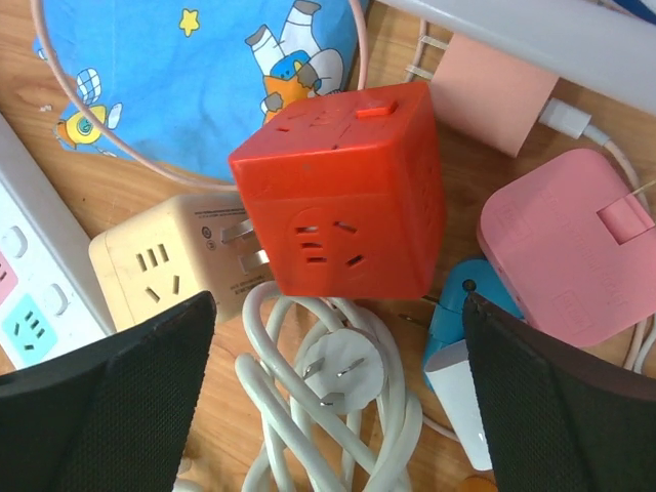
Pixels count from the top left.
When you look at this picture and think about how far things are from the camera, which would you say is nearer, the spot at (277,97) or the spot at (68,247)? the spot at (277,97)
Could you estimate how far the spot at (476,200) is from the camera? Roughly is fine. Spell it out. nineteen centimetres
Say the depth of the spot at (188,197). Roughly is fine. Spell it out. nineteen centimetres
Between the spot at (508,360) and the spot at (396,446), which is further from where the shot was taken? the spot at (396,446)
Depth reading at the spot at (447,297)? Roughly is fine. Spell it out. eighteen centimetres
